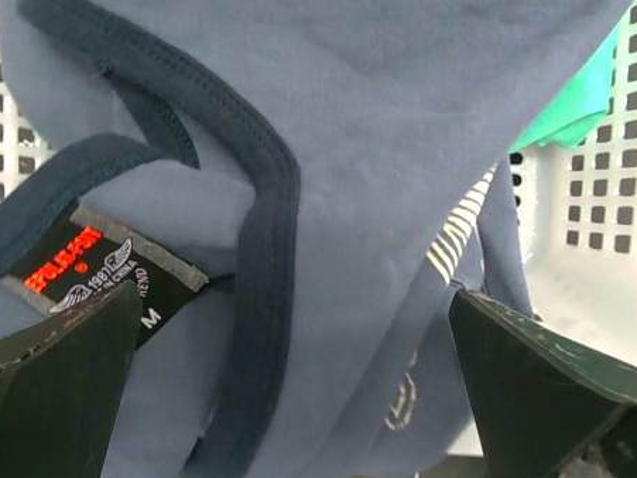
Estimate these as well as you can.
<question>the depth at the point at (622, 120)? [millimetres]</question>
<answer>203 millimetres or so.</answer>
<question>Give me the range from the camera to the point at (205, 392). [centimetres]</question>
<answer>Roughly 15.0 centimetres from the viewpoint.</answer>
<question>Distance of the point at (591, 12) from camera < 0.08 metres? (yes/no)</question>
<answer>no</answer>
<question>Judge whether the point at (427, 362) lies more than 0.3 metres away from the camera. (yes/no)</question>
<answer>no</answer>
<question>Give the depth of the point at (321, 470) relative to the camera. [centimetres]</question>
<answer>Roughly 14.8 centimetres.</answer>
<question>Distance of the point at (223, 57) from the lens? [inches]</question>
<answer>Approximately 5.8 inches.</answer>
